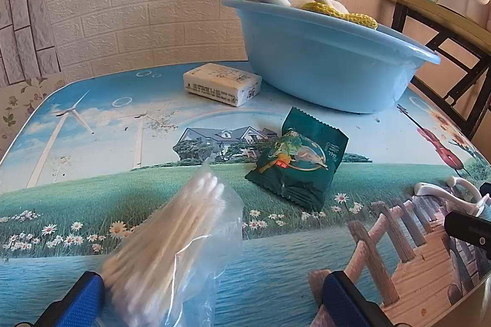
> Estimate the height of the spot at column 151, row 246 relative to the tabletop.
0.018 m
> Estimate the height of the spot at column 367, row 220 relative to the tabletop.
0.000 m
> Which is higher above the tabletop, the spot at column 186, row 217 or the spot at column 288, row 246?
the spot at column 186, row 217
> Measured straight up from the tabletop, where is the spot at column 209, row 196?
0.024 m
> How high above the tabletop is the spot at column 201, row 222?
0.022 m
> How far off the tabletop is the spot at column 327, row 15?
0.098 m
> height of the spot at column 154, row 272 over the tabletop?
0.019 m
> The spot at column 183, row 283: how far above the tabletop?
0.016 m
